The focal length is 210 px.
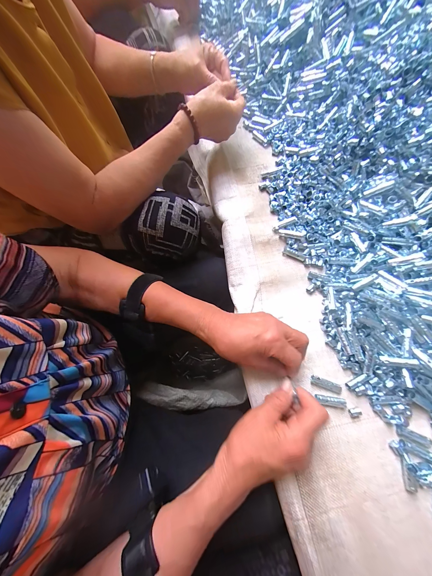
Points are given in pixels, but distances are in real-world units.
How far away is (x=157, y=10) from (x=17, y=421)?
92.2 centimetres

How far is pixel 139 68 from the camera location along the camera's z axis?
433 millimetres

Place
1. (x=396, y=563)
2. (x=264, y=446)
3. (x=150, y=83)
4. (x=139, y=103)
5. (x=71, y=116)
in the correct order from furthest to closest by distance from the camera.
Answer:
(x=139, y=103) → (x=150, y=83) → (x=71, y=116) → (x=396, y=563) → (x=264, y=446)

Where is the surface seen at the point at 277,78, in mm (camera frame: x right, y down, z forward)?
(125, -426, 430)

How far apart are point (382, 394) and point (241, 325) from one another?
0.708ft

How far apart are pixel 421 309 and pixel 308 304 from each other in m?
0.143

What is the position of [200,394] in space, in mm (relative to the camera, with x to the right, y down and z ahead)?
(-32, 224, 443)

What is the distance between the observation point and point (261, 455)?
210mm

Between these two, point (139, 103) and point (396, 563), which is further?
point (139, 103)

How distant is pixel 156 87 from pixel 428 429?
2.470ft

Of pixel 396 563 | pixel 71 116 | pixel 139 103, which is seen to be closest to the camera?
pixel 396 563

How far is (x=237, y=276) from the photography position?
0.353 m

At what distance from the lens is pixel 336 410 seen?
28.4cm

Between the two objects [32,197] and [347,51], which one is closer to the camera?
[32,197]

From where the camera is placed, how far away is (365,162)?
0.349 meters

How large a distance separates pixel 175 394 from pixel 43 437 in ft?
0.852

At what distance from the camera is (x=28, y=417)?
190 mm

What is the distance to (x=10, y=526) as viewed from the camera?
157 mm

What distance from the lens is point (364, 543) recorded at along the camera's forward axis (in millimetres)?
243

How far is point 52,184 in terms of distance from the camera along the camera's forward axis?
29.5 centimetres

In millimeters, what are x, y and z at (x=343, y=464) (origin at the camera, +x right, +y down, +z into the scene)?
(161, 223, 267)

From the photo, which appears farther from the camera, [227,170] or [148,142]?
[227,170]

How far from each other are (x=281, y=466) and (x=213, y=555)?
8.33 inches
